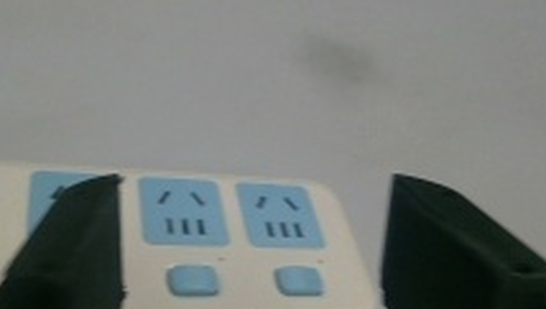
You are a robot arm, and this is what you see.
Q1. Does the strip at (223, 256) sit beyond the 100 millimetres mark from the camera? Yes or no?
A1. Yes

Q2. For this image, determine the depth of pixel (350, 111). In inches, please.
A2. Roughly 14.3 inches

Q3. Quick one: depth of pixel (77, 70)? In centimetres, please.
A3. Roughly 30.7 centimetres

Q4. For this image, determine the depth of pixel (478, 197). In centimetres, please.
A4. Roughly 34.2 centimetres

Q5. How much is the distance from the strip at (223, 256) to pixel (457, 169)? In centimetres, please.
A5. Roughly 19.8 centimetres

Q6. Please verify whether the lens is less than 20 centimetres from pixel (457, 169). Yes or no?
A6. No

